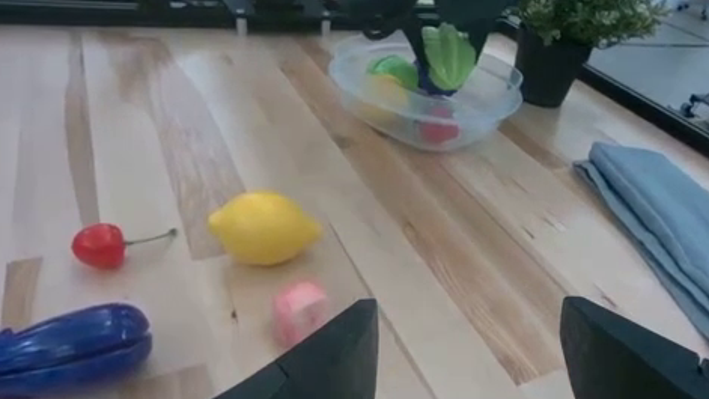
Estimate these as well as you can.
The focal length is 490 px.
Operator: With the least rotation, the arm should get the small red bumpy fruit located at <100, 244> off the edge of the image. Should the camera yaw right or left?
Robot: Right
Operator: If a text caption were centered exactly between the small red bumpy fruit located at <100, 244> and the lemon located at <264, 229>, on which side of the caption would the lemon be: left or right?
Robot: Right
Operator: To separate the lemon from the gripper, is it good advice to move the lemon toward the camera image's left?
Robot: Yes
